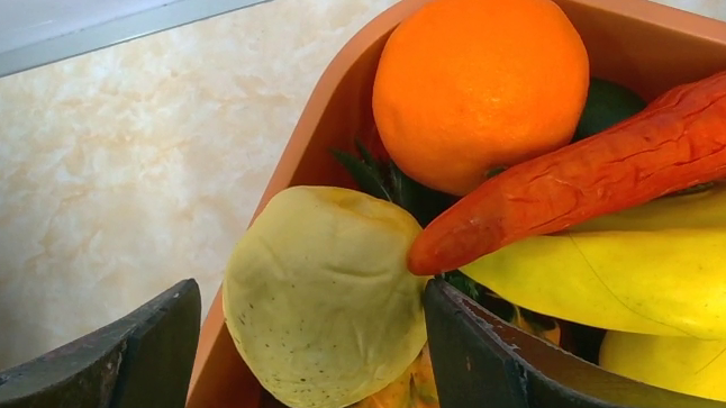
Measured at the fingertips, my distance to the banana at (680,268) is 10.5 cm.
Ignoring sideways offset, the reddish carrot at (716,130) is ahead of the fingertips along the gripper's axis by 2.7 cm.
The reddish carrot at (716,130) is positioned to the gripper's right.
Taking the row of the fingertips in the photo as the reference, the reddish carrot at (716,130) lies above it.
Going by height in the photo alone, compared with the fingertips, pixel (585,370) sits lower.
